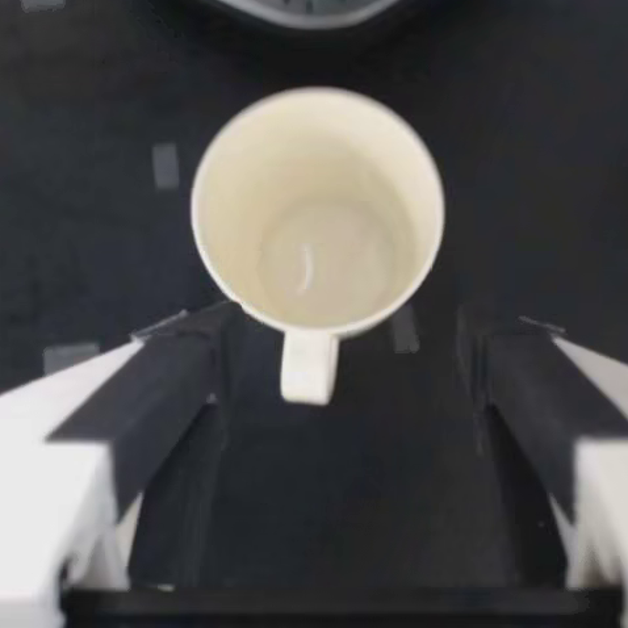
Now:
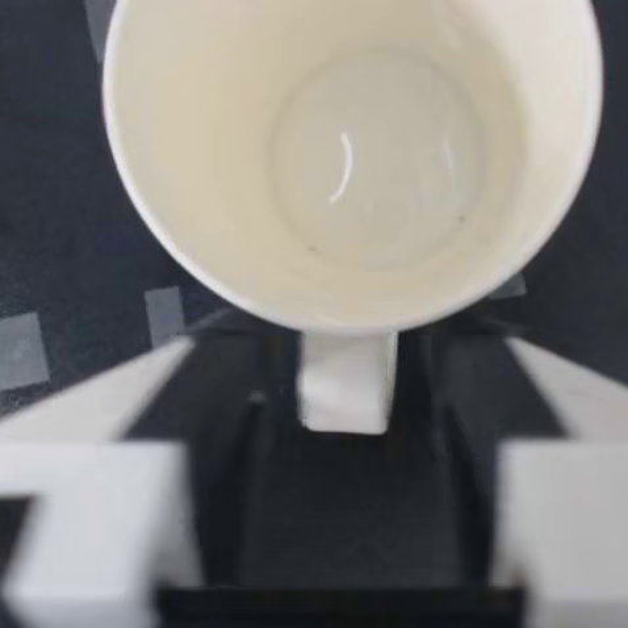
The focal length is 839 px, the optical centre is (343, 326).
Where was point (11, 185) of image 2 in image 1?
[91, 259]
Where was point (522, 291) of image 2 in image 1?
[416, 347]
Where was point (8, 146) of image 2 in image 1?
[93, 234]
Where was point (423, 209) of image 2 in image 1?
[356, 291]
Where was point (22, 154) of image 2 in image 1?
[102, 240]
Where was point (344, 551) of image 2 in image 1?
[290, 514]
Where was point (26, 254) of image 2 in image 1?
[96, 303]
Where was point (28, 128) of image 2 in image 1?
[107, 224]
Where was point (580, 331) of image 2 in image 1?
[450, 377]
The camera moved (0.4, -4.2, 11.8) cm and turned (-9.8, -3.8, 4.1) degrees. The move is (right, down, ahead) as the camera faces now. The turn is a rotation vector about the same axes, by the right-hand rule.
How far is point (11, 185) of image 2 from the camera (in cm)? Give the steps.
In image 1: (91, 259)
Lens distortion: small
With the camera's turn undone = (91, 259) rotated by (9.8, 3.8, -4.1) degrees = (135, 130)
Disparity in x = 135 − 11 = 124 px
Pixels from centre = 135 − 343 = -208 px
Depth = (focal length × move right − pixels from centre × move ahead) / disparity = (839 × 0.4 − (-208) × 11.8) / 124 = (335.6 − (-2454.4)) / 124 = 2790 / 124 = 22.5 cm
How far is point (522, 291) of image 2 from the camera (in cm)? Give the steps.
In image 1: (416, 347)
Lens distortion: small
With the camera's turn undone = (416, 347) rotated by (9.8, 3.8, -4.1) degrees = (470, 195)
Disparity in y = 195 − 291 = -96 px
Pixels from centre = 195 − 326 = -131 px
Depth = (focal length × move down − pixels from centre × move ahead) / disparity = (839 × (-4.2) − (-131) × 11.8) / (-96) = (-3523.8 − (-1545.8)) / (-96) = -1978 / (-96) = 20.6 cm
